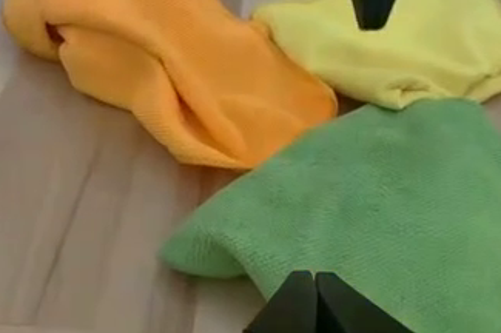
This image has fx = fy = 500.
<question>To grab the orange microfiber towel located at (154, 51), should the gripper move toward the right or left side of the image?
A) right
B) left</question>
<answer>B)</answer>
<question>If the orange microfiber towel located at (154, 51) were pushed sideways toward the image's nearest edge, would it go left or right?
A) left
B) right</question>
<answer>A)</answer>
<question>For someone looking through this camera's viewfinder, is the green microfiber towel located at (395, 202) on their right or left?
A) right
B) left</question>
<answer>A)</answer>
